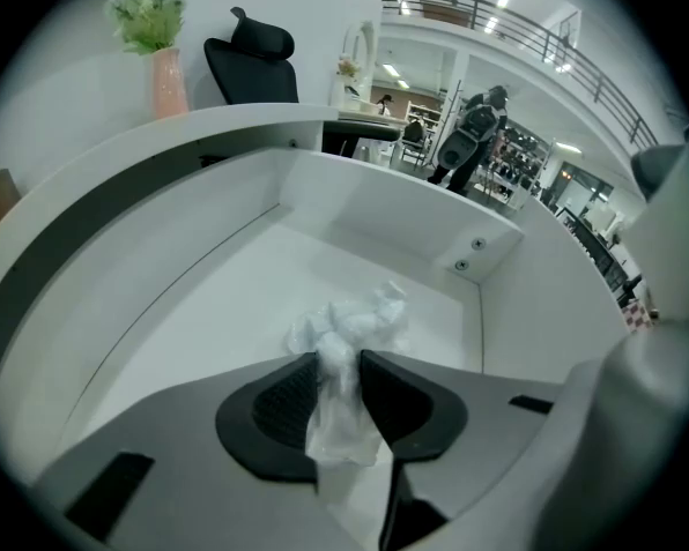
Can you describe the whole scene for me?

A gripper is holding a crumpled, whitish piece of thin material over an open white drawer. Behind it are a black office chair, a vase with green foliage, and a person standing in a large, bright room. A railing runs along an upper level at the top right.

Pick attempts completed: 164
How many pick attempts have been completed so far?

164 pick attempts have been completed so far.

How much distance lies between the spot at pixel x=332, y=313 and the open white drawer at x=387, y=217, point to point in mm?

119

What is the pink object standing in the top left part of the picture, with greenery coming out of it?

A pink vase

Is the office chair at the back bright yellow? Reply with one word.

No

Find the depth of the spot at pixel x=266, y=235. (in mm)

184

